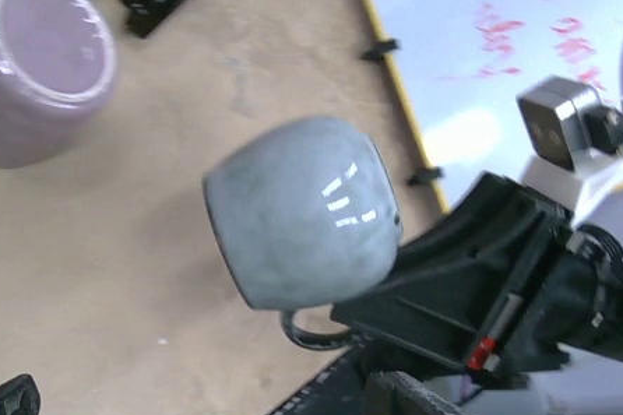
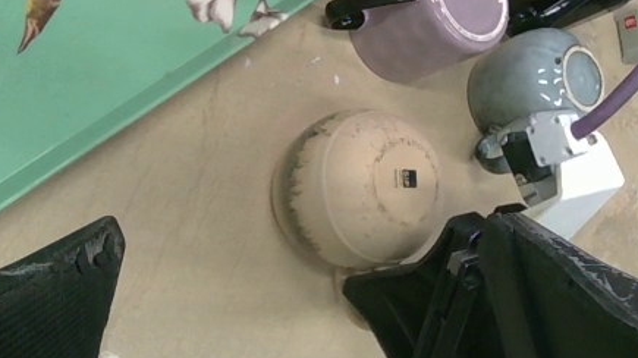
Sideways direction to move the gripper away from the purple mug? left
